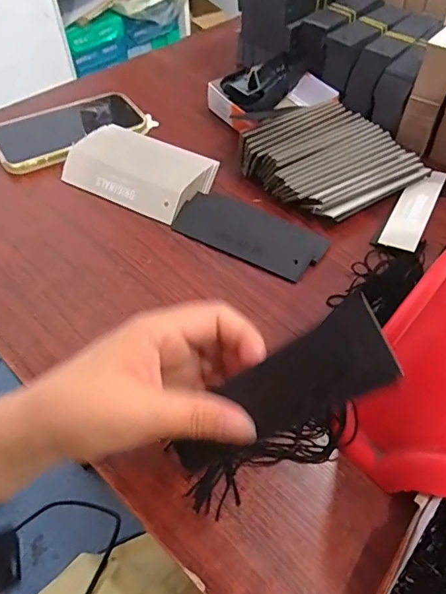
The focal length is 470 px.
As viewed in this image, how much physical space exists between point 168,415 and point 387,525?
159mm

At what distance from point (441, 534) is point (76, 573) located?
0.363m

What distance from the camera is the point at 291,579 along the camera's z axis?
25.2cm

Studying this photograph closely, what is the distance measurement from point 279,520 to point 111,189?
326 millimetres

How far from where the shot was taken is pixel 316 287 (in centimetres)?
39.0

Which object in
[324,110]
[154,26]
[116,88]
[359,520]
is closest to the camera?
[359,520]

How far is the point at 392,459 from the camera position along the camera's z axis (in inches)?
10.72

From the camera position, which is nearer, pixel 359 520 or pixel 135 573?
pixel 359 520

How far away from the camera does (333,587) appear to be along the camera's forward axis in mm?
248

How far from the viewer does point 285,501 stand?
10.97 inches

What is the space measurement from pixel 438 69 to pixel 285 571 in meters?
0.443

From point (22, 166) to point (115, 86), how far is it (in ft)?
0.543

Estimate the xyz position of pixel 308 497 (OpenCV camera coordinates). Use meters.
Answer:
(0.053, 0.123, 0.280)

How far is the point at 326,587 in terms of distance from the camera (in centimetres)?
24.8

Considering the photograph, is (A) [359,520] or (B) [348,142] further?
(B) [348,142]

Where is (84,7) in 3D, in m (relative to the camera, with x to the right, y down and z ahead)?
(-0.379, -0.795, 1.375)

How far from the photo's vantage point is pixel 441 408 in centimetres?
24.5

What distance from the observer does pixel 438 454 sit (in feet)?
0.822

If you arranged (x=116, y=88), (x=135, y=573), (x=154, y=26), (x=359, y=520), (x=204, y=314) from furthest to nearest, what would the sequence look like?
1. (x=154, y=26)
2. (x=116, y=88)
3. (x=135, y=573)
4. (x=359, y=520)
5. (x=204, y=314)

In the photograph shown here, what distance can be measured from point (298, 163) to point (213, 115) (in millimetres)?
169

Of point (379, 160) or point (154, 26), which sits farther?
point (154, 26)

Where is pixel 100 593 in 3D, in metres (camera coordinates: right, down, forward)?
(-0.111, 0.270, 0.412)

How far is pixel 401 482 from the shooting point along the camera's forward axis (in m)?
0.268
